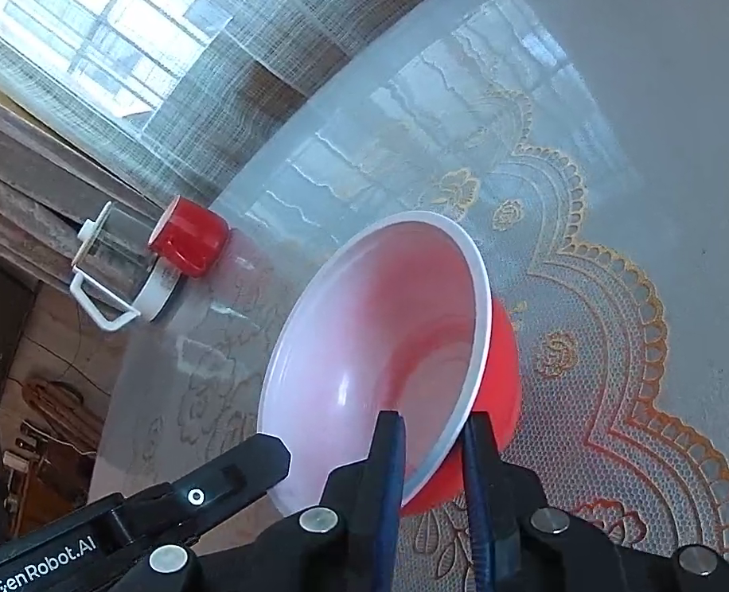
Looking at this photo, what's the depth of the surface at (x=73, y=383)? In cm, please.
173.8
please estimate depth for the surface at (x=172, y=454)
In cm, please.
44.1
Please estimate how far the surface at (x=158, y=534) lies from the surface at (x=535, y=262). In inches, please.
7.7
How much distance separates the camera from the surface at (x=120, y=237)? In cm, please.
67.8
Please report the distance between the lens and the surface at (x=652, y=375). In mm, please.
152
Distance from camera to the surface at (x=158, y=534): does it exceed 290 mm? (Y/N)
N
